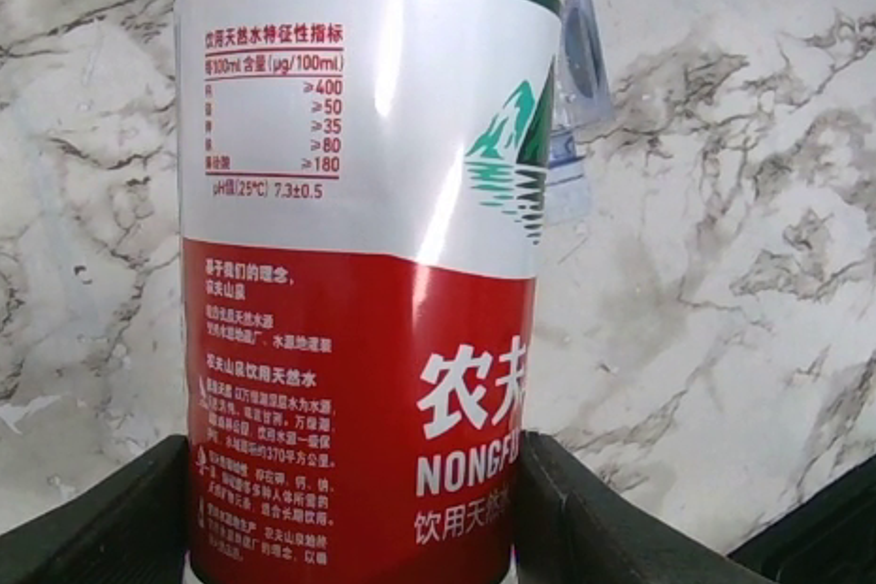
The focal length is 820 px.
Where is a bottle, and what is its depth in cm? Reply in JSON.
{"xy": [370, 8], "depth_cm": 10.1}
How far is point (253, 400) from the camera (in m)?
0.114
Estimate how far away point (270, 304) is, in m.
0.110
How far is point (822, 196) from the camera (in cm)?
38.5
